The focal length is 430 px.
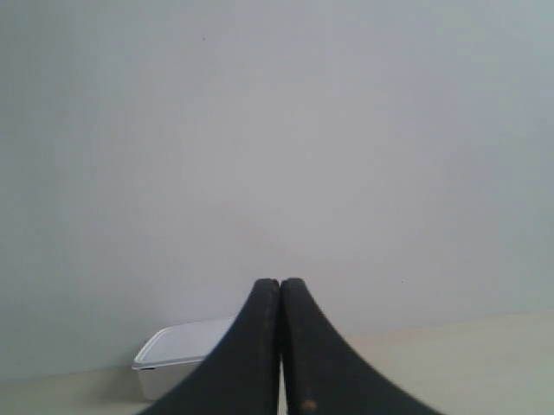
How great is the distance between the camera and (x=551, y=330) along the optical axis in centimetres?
62.5

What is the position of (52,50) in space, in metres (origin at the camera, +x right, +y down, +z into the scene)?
(-0.365, -0.230, 0.704)

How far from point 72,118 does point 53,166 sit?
91 millimetres

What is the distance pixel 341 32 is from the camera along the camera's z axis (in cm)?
65.7

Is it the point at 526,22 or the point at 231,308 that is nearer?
the point at 526,22

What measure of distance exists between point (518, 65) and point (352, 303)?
449 millimetres

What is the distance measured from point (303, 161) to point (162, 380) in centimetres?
40.0

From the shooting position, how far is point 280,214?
711mm

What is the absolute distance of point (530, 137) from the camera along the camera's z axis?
2.151 feet

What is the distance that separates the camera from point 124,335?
778 millimetres

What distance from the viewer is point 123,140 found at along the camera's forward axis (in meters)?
0.72

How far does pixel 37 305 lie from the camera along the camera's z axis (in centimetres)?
78.2

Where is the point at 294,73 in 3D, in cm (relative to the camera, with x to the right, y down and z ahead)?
(3.0, -18.6, 67.3)

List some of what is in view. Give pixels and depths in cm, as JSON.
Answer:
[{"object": "container", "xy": [177, 356], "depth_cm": 65.1}]

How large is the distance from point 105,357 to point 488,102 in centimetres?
78.5

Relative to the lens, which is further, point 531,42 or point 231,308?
point 231,308

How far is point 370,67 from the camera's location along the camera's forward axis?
2.168 ft
